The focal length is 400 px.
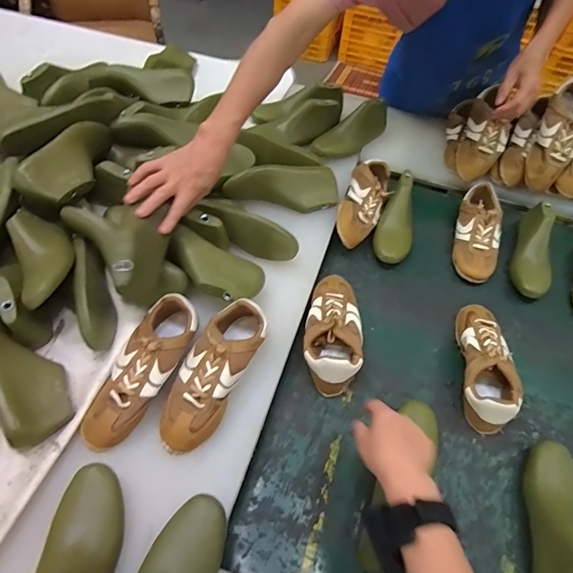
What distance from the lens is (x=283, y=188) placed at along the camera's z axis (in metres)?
0.772

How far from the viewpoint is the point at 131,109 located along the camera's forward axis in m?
0.853

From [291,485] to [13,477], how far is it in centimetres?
36.2

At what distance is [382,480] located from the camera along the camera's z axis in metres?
0.394

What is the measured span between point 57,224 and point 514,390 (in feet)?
2.627

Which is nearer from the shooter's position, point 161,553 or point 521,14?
point 161,553

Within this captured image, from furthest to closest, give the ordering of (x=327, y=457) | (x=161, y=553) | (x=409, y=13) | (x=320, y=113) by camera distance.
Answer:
1. (x=320, y=113)
2. (x=409, y=13)
3. (x=327, y=457)
4. (x=161, y=553)

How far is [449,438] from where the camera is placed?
0.614 metres

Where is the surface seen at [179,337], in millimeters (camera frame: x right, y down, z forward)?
(-154, 74, 569)

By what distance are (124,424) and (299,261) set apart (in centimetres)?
39.6

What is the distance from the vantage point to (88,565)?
17.38 inches

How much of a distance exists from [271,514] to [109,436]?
0.242 meters

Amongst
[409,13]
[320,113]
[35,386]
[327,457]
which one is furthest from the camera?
[320,113]

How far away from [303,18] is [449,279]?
0.551 m

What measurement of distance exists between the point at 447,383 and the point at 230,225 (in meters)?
0.457

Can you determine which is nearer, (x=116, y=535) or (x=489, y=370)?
(x=116, y=535)

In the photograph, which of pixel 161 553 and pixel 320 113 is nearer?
pixel 161 553

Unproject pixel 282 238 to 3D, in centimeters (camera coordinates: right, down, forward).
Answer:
(-0.7, -8.3, 68.6)

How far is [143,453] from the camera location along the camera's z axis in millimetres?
522

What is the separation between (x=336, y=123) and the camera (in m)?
0.975

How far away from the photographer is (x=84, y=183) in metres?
0.675

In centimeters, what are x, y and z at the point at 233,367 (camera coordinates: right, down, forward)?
(-7.5, 11.4, 55.6)

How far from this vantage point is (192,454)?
0.530 m
